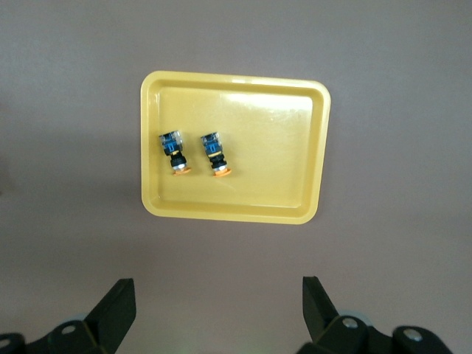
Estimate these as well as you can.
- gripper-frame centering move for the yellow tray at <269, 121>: right 7.3 centimetres / up 12.2 centimetres
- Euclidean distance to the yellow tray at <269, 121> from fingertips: 40.8 centimetres
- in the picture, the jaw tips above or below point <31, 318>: above
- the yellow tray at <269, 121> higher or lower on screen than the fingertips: higher
